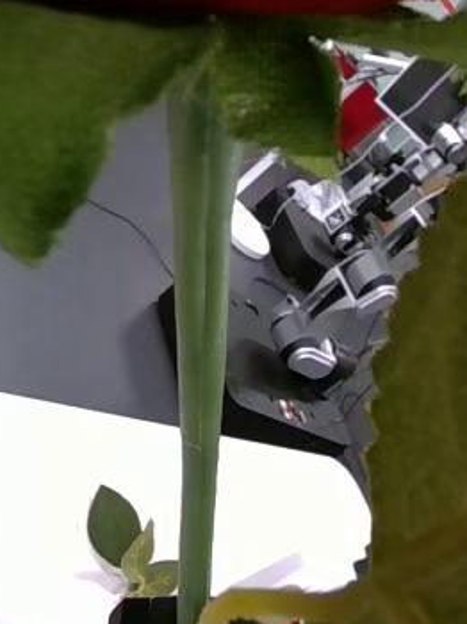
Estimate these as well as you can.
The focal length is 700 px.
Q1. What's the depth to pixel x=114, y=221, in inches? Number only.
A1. 109.0

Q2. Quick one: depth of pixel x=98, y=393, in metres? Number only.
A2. 2.011

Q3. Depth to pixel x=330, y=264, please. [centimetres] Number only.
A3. 394.4

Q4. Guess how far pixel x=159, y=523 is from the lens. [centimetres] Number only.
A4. 65.7

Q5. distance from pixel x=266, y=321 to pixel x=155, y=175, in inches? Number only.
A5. 43.9

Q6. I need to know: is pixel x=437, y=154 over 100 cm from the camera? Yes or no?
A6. Yes

